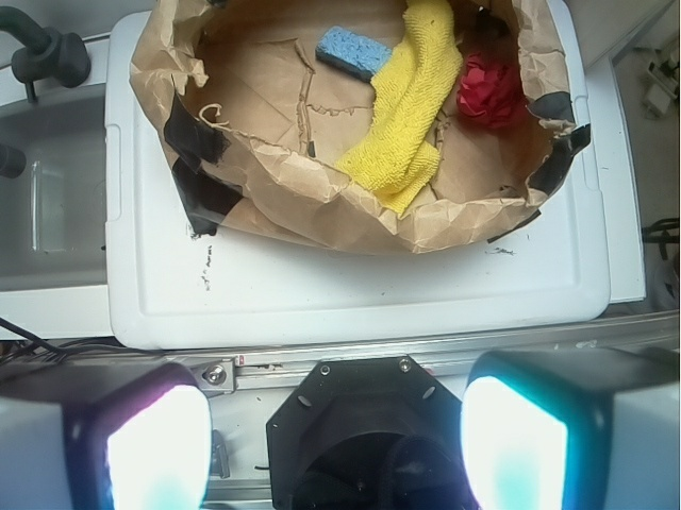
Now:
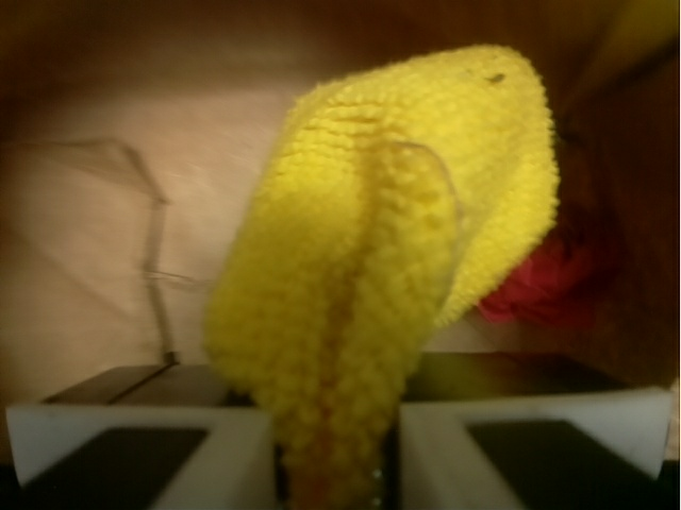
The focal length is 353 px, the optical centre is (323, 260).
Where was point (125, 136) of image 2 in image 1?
[298, 43]
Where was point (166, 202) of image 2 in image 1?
[314, 71]
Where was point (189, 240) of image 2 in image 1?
[323, 88]
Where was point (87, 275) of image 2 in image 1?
[275, 102]
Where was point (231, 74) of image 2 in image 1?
[345, 17]
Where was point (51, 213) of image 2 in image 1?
[262, 75]
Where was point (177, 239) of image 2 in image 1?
[317, 87]
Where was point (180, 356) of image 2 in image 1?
[314, 142]
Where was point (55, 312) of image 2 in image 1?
[258, 119]
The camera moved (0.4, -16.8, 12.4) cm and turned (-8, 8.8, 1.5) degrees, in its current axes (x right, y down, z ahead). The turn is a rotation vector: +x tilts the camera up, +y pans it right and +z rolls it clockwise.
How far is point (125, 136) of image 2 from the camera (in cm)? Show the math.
Same point in image 1: (298, 43)
Lens distortion: too large to triangulate
Depth by eye ≈ 12.0 cm
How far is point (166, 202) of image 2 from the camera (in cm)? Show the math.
Same point in image 1: (314, 71)
Lens distortion: small
Without the rotation = (314, 71) rotated by (8, -8.8, -1.5) degrees = (249, -1)
Shift in y = -1 - 202 = -203 px
Pixels from centre = -1 - 260 = -261 px
Depth = (focal length * move down - pixels from centre * move ahead) / shift = (353 * (-16.8) - (-261) * 12.4) / (-203) = (-5930.4 - (-3236.4)) / (-203) = -2694 / (-203) = 13.3 cm
